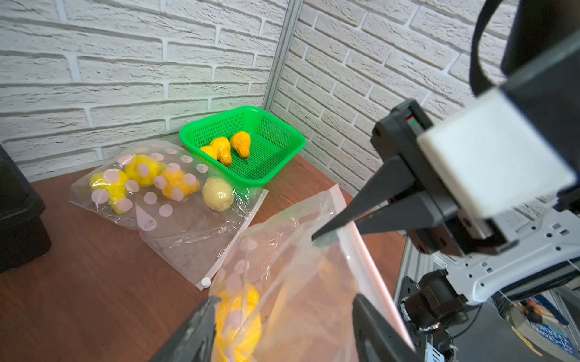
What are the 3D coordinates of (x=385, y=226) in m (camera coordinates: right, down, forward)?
(0.069, 0.026, 0.141)

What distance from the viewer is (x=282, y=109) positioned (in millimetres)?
841

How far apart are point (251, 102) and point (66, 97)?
52.9 centimetres

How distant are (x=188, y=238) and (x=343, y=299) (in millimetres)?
386

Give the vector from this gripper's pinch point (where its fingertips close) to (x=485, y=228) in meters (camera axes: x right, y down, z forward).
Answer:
(0.118, -0.027, 0.025)

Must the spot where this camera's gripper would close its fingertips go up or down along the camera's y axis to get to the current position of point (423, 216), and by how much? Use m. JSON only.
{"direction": "up", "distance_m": 0.033}

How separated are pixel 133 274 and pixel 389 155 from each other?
0.430 metres

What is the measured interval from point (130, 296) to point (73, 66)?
0.428 meters

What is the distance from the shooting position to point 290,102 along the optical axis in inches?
31.92

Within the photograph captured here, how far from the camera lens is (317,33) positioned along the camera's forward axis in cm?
67.1

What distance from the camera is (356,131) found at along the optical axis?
2.319ft

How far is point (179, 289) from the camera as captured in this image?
36.1 centimetres

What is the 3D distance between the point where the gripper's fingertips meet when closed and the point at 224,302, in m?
0.205

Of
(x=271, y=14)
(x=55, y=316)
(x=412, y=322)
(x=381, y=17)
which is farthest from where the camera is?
(x=271, y=14)

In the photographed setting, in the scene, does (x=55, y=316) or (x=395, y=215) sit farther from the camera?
(x=55, y=316)

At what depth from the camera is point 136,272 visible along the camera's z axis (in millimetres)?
357

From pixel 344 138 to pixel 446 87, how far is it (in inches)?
12.03

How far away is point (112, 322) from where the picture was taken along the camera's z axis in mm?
304

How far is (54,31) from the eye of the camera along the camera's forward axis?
35.2cm

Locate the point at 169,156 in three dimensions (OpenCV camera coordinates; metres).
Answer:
(-0.263, -0.062, 0.459)

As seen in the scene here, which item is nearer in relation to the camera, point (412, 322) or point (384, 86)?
point (412, 322)

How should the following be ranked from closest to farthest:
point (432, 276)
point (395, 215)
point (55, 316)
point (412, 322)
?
point (395, 215) → point (55, 316) → point (432, 276) → point (412, 322)

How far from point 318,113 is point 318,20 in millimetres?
270

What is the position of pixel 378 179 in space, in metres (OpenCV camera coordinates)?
(0.065, -0.004, 0.142)

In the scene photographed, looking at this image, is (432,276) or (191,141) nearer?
(432,276)

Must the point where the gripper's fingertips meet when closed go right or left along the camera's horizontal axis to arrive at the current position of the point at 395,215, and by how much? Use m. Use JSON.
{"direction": "right", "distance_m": 0.074}

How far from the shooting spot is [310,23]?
0.671 metres
